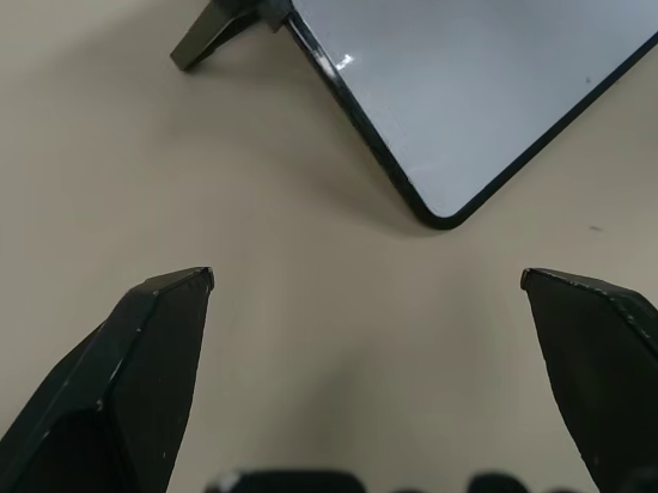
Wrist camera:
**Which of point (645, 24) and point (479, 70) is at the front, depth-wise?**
Point (479, 70)

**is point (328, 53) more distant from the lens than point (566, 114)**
No

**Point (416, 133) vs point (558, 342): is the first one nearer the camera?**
No

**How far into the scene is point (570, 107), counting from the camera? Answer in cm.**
16.3cm

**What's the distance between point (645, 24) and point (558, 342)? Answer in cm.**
16.4cm

